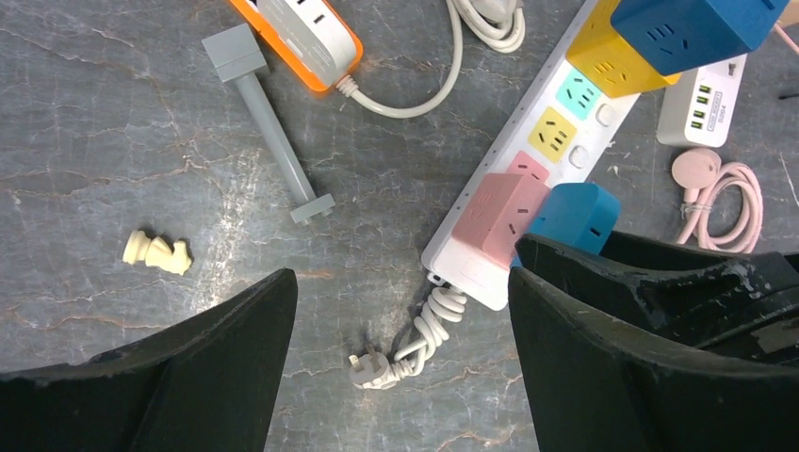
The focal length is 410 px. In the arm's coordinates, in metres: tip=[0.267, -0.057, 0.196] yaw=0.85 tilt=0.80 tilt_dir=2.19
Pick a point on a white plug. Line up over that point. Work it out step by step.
White plug: at (377, 369)
Spot straight below the gripper: (350, 226)
Gap right in the image ≈ 0.017 m
Gap up in the image ≈ -0.116 m
Image right, in the arm's axes = (cos(yaw), sin(yaw)) = (cos(0.85), sin(0.85)) = (0.660, 0.751)
Image up, in the arm's axes = (-sin(yaw), cos(yaw)) = (-0.751, 0.660)
Move = gap right × image right + gap up × image up = 0.017 × (0.660, 0.751) + (-0.116) × (-0.751, 0.660) = (0.098, -0.064) m
Target = tip + move = (0.267, -0.057) + (0.098, -0.064) = (0.365, -0.121) m
Length of the move = √(0.098² + (-0.064)²) = 0.117 m
Lined up already (within 0.02 m)? 0.117 ≥ 0.02, so no
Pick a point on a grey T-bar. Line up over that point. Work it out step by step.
Grey T-bar: at (273, 141)
Spot straight below the gripper: (350, 226)
Gap right in the image ≈ -0.055 m
Gap up in the image ≈ 0.065 m
Image right, in the arm's axes = (cos(yaw), sin(yaw)) = (cos(0.85), sin(0.85)) = (0.660, 0.751)
Image up, in the arm's axes = (-sin(yaw), cos(yaw)) = (-0.751, 0.660)
Move = gap right × image right + gap up × image up = -0.055 × (0.660, 0.751) + 0.065 × (-0.751, 0.660) = (-0.085, 0.002) m
Target = tip + move = (0.267, -0.057) + (-0.085, 0.002) = (0.182, -0.055) m
Length of the move = √((-0.085)² + 0.002²) = 0.085 m
Lined up already (within 0.02 m)? 0.085 ≥ 0.02, so no
